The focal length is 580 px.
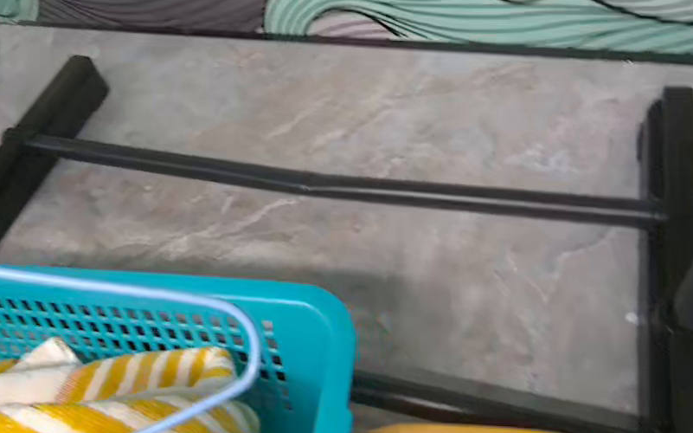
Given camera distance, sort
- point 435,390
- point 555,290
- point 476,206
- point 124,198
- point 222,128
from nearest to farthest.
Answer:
point 435,390
point 555,290
point 476,206
point 124,198
point 222,128

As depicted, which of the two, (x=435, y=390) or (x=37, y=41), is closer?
(x=435, y=390)

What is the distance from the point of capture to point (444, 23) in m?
0.626

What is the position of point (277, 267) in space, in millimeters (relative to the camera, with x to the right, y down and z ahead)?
(-56, 39, 462)

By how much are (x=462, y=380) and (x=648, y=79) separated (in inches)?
12.83

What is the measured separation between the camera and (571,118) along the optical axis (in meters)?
0.525

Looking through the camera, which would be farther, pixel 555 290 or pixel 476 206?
pixel 476 206

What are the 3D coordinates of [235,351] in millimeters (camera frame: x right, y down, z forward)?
(-66, 76, 340)

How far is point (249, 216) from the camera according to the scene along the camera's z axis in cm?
50.0

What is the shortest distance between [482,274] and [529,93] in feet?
0.636

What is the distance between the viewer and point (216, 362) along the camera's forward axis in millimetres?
328

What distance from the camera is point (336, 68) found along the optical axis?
611mm

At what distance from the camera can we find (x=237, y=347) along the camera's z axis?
339 mm

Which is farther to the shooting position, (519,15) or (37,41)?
(37,41)

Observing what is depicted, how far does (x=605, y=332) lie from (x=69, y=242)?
0.436 metres

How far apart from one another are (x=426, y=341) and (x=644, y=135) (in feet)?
0.826

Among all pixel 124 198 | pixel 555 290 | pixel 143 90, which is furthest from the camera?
pixel 143 90

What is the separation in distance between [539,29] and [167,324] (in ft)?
1.487

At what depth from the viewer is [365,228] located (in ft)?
1.560

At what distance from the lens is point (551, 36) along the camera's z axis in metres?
0.597

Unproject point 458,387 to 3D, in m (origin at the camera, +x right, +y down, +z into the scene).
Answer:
(0.074, 0.107, 0.385)

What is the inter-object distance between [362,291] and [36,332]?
0.229 meters

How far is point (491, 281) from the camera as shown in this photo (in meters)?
0.432
